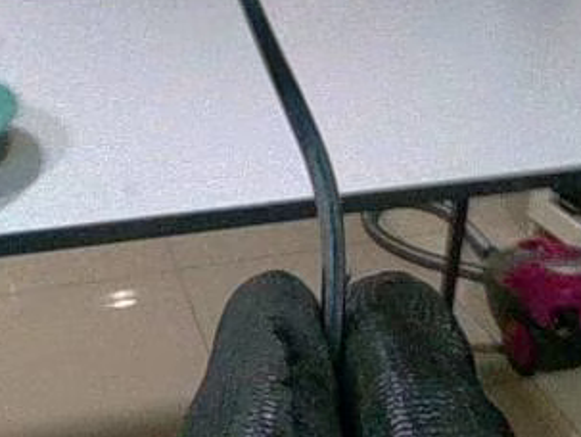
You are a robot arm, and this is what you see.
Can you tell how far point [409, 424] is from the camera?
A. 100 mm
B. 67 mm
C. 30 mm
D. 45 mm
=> B.
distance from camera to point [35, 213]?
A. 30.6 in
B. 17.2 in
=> B.
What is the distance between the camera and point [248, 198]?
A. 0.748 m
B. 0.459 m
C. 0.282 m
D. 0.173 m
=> B.
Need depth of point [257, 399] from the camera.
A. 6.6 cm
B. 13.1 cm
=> A.
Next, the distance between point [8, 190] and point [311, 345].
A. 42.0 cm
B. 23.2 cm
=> A.
